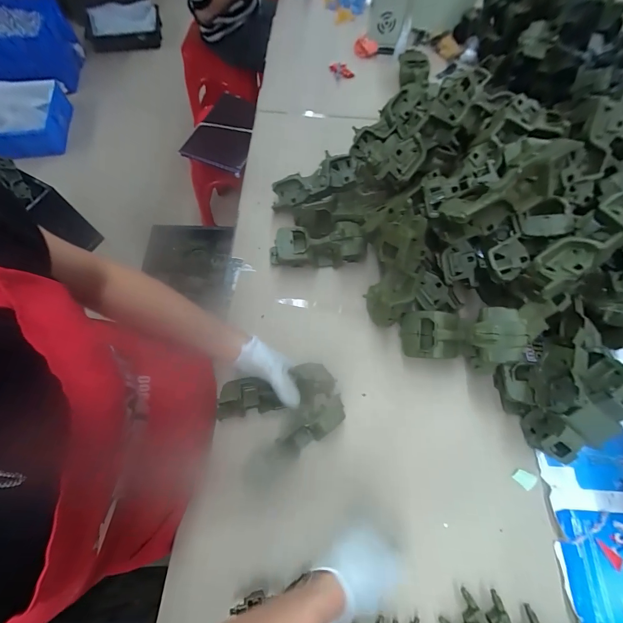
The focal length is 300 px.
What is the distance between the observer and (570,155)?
1.285ft

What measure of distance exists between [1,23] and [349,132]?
7.096 ft

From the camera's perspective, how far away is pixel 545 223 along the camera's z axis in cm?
46.6

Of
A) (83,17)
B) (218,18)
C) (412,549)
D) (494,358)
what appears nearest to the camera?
(494,358)

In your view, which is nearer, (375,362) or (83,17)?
(375,362)

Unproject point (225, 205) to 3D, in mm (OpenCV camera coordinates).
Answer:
(-456, -556, 1594)

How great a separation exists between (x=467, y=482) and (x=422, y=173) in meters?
0.545

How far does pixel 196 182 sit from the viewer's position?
120.5 centimetres

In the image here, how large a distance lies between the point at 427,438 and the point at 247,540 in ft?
1.158

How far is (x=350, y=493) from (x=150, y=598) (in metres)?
0.332

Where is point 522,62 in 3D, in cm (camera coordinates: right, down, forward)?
(48.6, -57.4, 71.0)

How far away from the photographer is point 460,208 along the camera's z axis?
0.436 metres

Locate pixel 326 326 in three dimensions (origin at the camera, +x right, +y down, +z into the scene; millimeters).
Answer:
(28, 29, 599)

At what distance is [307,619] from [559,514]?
1.398ft

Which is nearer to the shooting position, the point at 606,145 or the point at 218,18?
the point at 606,145

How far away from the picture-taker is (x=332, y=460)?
22.00 inches

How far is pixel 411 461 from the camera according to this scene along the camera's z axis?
543 mm

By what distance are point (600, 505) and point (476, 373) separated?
257 mm

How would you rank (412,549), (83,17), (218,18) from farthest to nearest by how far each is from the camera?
(83,17)
(218,18)
(412,549)

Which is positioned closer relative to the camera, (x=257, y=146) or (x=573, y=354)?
(x=573, y=354)

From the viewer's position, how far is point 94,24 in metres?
1.916

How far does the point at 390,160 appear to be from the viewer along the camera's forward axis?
0.545 m

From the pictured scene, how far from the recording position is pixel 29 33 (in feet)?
5.409
